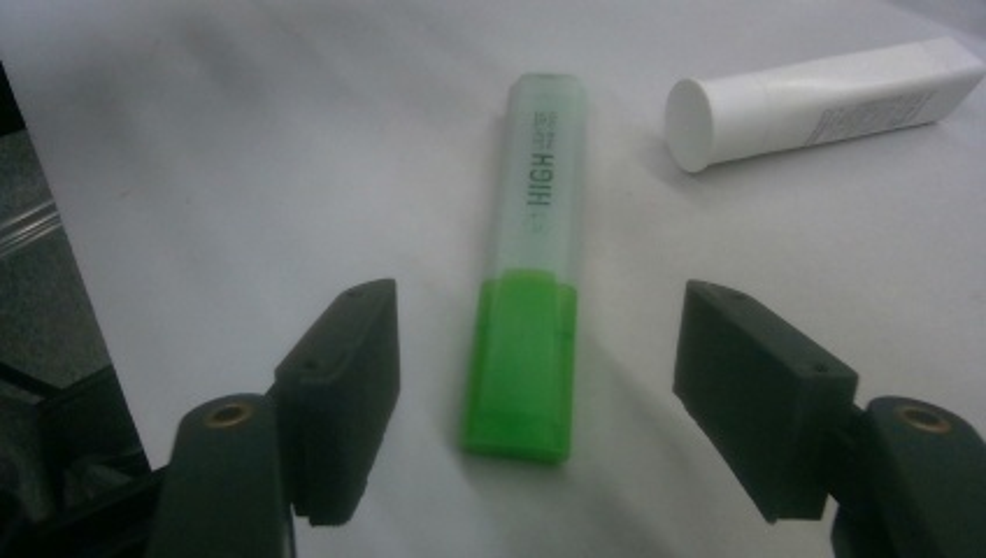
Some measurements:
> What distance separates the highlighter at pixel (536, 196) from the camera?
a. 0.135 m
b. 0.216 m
a.
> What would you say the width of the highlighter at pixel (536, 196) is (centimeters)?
2.1 cm
